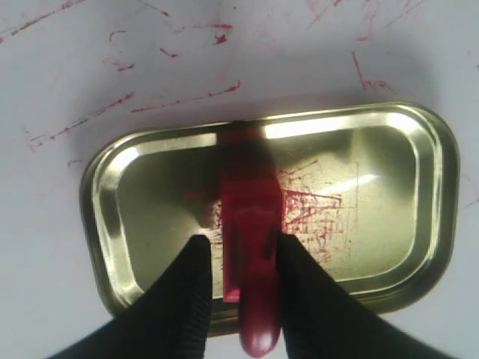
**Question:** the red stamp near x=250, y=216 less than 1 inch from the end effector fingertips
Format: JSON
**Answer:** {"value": true}

